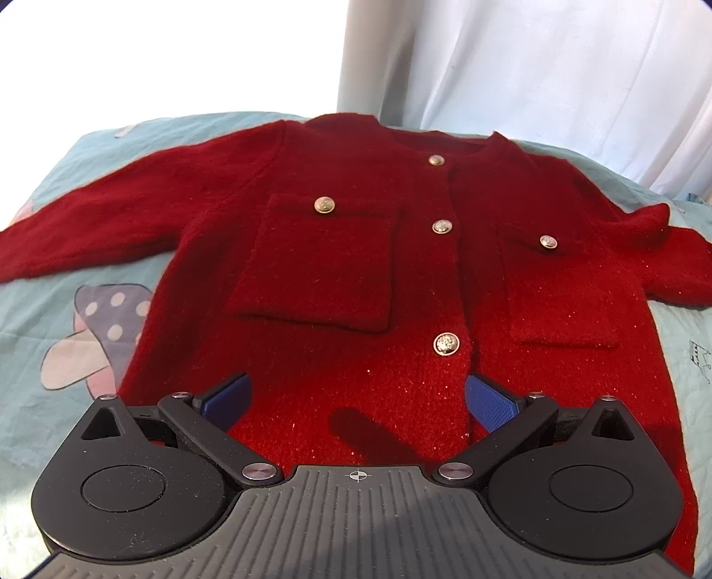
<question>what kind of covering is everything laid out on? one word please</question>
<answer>sheet</answer>
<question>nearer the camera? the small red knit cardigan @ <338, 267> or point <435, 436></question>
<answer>point <435, 436></answer>
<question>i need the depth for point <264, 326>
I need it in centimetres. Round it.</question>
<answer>22</answer>
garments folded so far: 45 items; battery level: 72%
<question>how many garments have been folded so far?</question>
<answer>45 items</answer>
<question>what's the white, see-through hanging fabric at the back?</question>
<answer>a sheer curtain</answer>
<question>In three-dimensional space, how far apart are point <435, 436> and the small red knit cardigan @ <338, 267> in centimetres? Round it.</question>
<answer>14</answer>
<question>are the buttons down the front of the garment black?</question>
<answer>no, they're silver</answer>
